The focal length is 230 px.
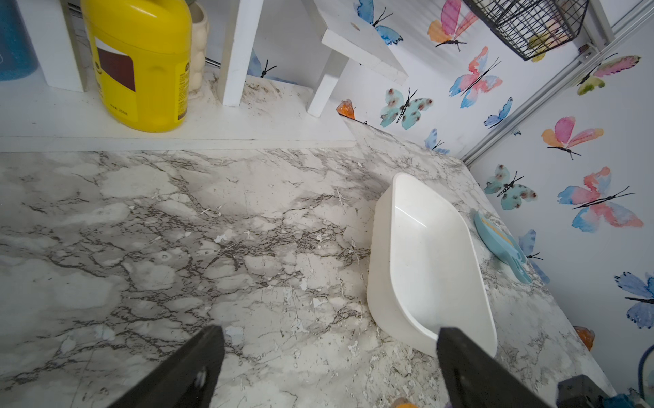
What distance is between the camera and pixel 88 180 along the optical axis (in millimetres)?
204

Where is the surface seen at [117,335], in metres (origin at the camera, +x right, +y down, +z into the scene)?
(-0.152, 0.085, 0.164)

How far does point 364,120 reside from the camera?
584mm

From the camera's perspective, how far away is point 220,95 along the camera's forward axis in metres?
0.315

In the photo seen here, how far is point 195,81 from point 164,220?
6.99 inches

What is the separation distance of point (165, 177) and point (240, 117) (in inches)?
5.16

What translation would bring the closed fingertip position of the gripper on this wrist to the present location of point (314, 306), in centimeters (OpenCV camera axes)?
(-1.7, 4.9, 15.3)

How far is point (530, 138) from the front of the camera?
0.677 m

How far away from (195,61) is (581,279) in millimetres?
900

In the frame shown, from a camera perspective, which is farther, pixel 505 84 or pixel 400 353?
pixel 505 84

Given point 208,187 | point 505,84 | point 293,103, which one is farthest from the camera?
point 505,84

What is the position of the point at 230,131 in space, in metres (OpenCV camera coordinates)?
(-0.131, -0.094, 0.300)

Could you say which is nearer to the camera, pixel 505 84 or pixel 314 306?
pixel 314 306

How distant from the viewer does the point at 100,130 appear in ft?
0.712

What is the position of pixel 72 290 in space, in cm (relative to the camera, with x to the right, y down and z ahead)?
(-18.5, 5.5, 16.4)

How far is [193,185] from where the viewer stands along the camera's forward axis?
252mm

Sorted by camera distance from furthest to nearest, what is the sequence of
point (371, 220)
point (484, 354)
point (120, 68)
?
point (371, 220) → point (120, 68) → point (484, 354)

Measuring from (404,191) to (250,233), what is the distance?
259 mm

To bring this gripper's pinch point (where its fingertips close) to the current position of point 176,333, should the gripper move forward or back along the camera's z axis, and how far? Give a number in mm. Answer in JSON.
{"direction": "forward", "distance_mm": 85}

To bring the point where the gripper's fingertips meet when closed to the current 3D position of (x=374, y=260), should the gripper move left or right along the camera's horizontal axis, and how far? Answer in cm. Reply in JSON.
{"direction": "right", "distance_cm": 5.6}

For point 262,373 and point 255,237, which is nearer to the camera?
point 262,373

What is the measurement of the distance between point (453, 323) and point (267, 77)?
50.6 centimetres

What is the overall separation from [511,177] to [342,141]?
0.606 meters

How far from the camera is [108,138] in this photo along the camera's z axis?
0.714 ft

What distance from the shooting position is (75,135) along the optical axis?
0.204m

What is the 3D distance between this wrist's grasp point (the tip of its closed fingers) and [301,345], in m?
0.149

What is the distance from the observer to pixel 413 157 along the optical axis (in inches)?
23.18
